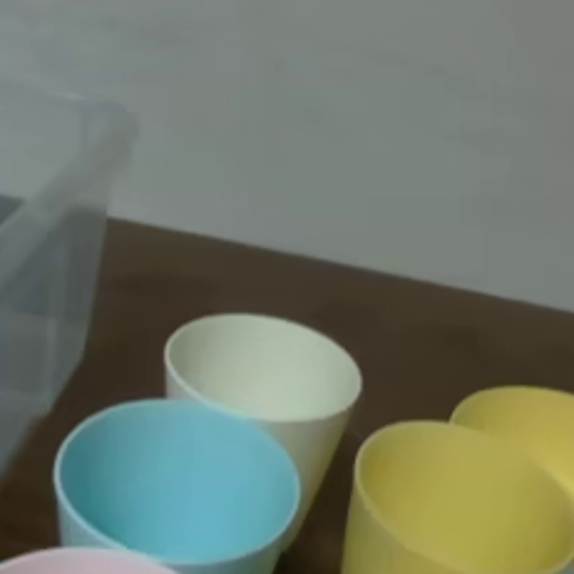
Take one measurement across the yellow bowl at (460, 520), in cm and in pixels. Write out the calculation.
True size ≈ 7.5 cm
Edges: (356, 484), (569, 559)
Size in pixels = √((569 - 356)² + (559 - 484)²) = 226 px
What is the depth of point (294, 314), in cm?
53.5
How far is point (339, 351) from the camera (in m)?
0.33
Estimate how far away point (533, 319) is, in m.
0.59
